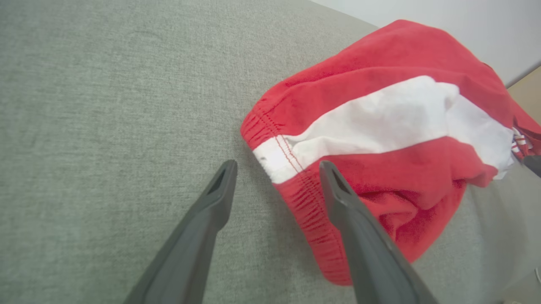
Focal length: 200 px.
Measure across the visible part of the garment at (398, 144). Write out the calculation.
Physical size ≈ 13.9 cm
Edge pixels: (343, 50), (445, 224)
Apparent size = √((445 - 343)² + (224 - 50)²) = 202 px
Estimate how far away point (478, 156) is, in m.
0.142
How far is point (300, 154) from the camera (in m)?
0.117
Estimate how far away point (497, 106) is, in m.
0.147
